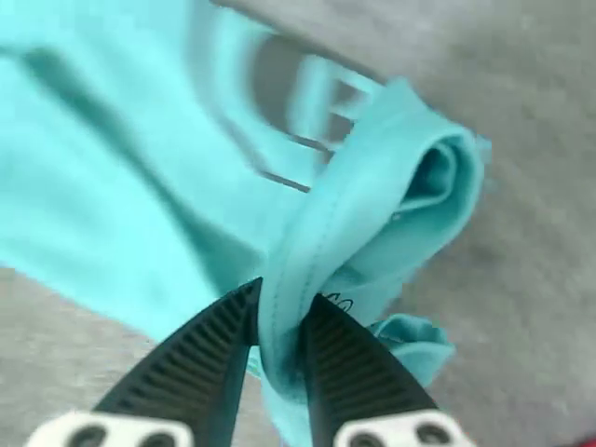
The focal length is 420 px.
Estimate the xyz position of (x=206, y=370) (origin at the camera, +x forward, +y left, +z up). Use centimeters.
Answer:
(9.1, 2.2, -3.2)

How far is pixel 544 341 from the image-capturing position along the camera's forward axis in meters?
0.203

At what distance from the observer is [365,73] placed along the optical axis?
0.158 meters

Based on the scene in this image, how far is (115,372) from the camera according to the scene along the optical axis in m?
0.211

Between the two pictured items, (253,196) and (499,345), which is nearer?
(253,196)

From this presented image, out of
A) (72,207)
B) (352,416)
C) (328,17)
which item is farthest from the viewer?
(72,207)

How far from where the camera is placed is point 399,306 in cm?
19.6

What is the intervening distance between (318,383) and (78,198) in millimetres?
132

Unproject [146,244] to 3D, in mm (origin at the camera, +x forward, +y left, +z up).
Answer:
(178, 68, -9)

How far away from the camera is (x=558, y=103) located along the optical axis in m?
0.163

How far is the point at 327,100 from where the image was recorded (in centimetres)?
16.2

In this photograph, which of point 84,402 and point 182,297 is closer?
point 182,297

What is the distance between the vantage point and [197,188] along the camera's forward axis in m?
0.169

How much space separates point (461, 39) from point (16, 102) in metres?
0.167

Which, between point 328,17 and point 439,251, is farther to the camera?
point 439,251

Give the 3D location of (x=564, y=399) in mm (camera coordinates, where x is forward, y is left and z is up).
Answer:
(216, -133, -90)

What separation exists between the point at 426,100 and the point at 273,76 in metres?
0.059

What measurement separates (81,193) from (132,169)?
0.024 m

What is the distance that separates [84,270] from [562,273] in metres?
0.214

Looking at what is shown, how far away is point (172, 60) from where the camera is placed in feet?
0.516

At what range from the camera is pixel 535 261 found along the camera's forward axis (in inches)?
7.37

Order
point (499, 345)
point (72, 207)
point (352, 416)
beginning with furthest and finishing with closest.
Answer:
point (499, 345), point (72, 207), point (352, 416)

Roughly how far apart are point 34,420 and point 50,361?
1.70 inches
